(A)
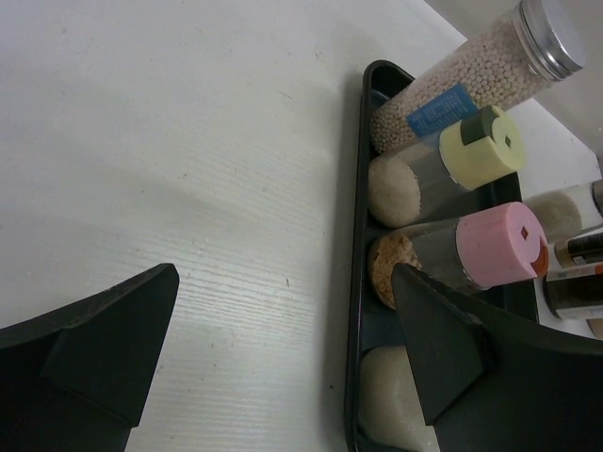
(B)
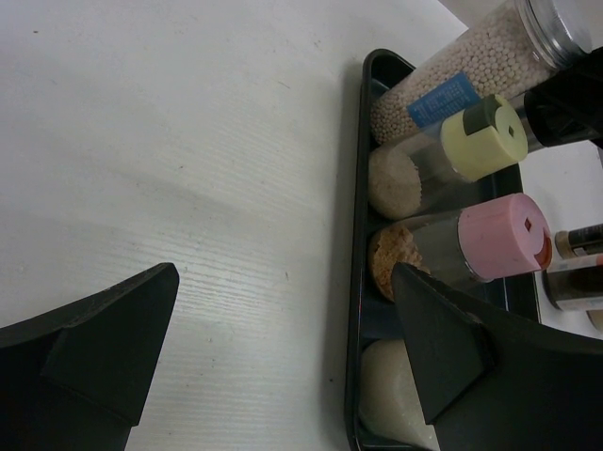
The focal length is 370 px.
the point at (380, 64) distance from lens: 334 mm
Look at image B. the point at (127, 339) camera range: 110 mm
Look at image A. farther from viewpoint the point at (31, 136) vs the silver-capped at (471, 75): the silver-capped at (471, 75)
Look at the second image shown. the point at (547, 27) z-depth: 212 mm
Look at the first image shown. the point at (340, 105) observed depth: 324 mm
